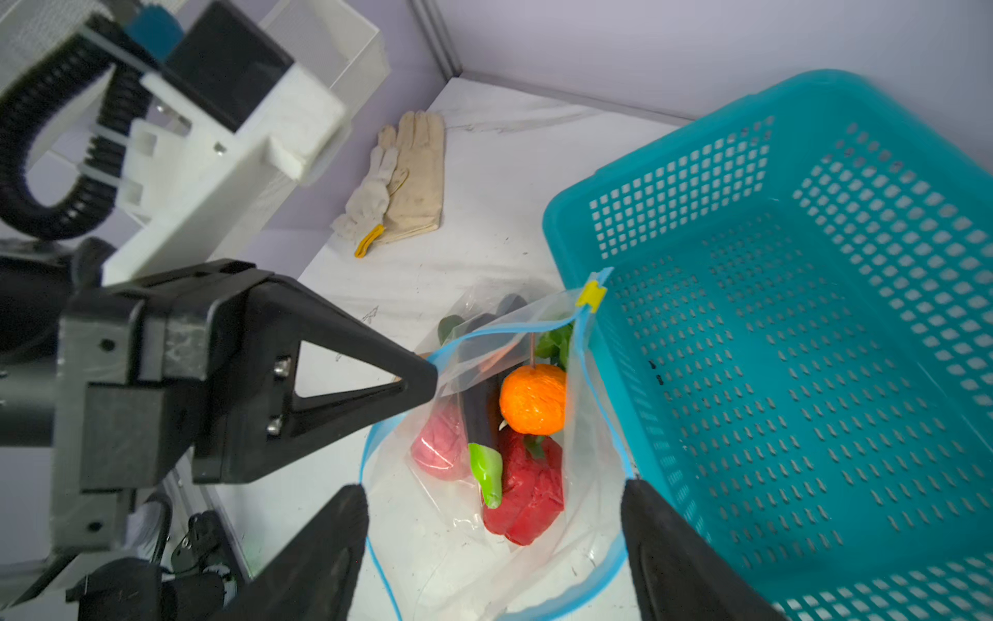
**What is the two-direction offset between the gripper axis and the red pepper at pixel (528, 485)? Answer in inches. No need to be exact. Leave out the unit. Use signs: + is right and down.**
[1, 5]

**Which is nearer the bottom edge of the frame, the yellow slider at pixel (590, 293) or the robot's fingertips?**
the robot's fingertips

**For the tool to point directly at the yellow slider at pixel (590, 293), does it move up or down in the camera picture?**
up

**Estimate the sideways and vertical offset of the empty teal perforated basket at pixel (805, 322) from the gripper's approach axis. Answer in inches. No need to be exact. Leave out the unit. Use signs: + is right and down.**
[11, 3]

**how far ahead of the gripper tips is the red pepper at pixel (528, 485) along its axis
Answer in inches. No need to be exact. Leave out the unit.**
4

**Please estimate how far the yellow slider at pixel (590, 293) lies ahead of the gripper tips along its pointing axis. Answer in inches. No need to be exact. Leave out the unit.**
4

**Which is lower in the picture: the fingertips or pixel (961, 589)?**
pixel (961, 589)

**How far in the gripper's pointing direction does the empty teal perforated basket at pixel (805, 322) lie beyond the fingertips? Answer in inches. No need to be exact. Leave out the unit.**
8

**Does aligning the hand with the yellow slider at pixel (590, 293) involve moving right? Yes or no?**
yes

